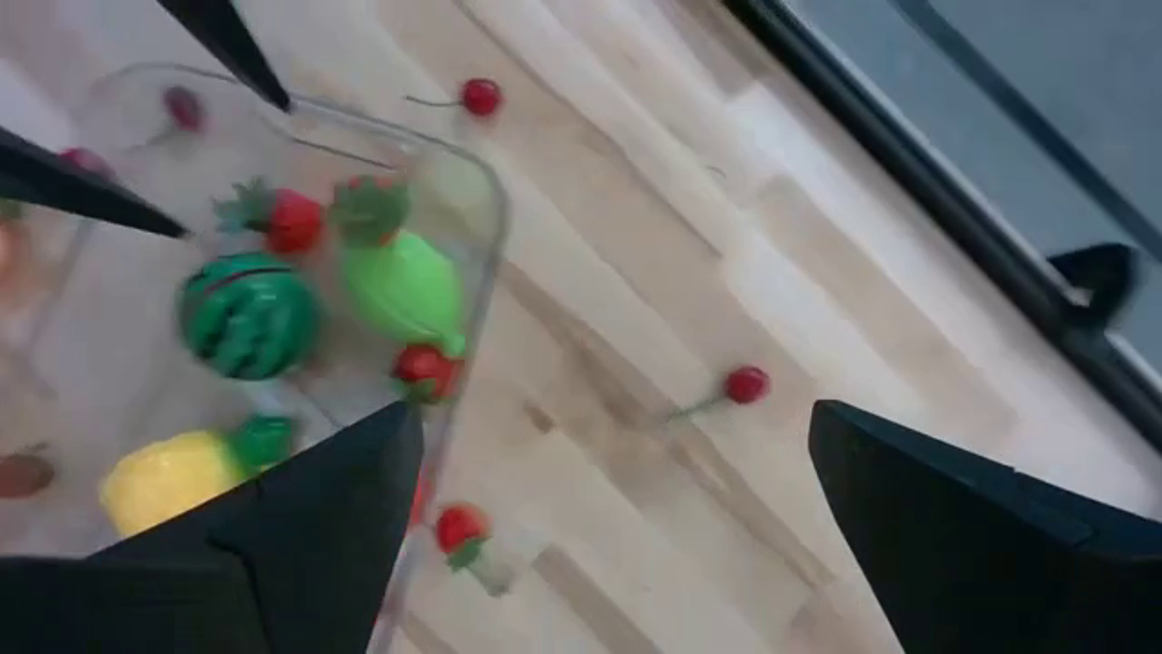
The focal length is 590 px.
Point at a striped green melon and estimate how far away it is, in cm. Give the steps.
Position in the image: (247, 309)
Edge pixels: (248, 253), (248, 378)
Apparent size = 378 - 253 = 125 px
Physical size ≈ 5.9 cm
Depth = focal length · physical size / apparent size = 590 · 5.9 / 125 = 27.8 cm
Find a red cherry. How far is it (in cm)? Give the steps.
Position in the image: (748, 380)
Edge pixels: (725, 395), (767, 374)
Apparent size = √((767 - 725)² + (395 - 374)²) = 47 px
Physical size ≈ 2.7 cm
Depth = focal length · physical size / apparent size = 590 · 2.7 / 47 = 33.9 cm
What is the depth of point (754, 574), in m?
0.34
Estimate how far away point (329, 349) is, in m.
0.33
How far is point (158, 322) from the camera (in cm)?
31.4
